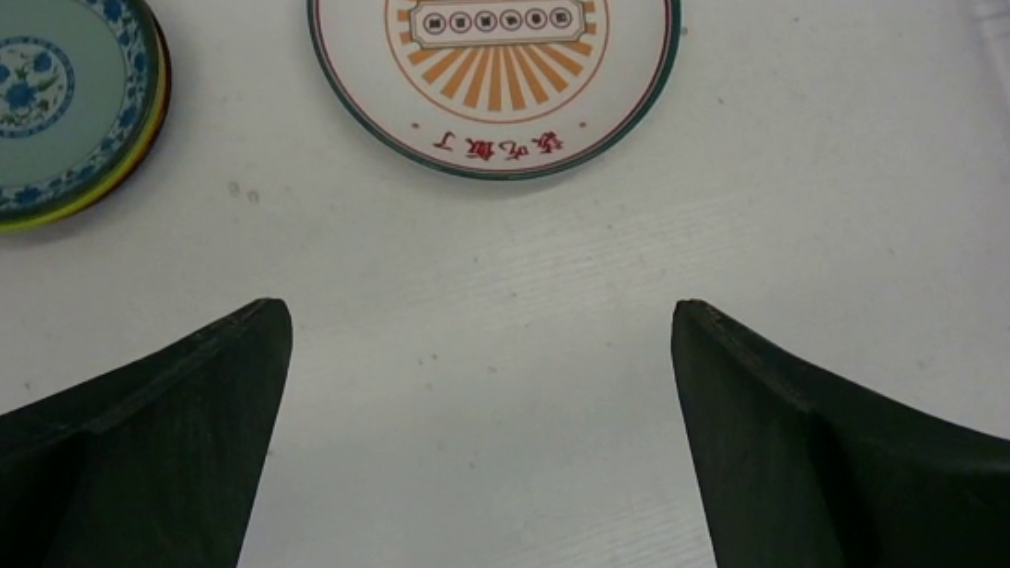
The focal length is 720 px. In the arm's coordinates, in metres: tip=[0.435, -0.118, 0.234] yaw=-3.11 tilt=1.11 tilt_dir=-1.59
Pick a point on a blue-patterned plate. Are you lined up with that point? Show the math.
Blue-patterned plate: at (26, 76)
Going straight down, the gripper lands at: (456, 367)
Error right in the image ≈ -0.219 m
Error up in the image ≈ 0.143 m
Image right, in the arm's axes = (cos(yaw), sin(yaw)) = (cos(-3.11), sin(-3.11)) = (-1.000, -0.032)
Image up, in the arm's axes = (-sin(yaw), cos(yaw)) = (0.032, -1.000)
Move = error right × image right + error up × image up = -0.219 × (-1.000, -0.032) + 0.143 × (0.032, -1.000) = (0.224, -0.136) m
Goal = tip + move = (0.435, -0.118) + (0.224, -0.136) = (0.659, -0.254) m
Length of the move = √(0.224² + (-0.136)²) = 0.262 m
Lined up (within 0.02 m)? 0.262 ≥ 0.02, so no
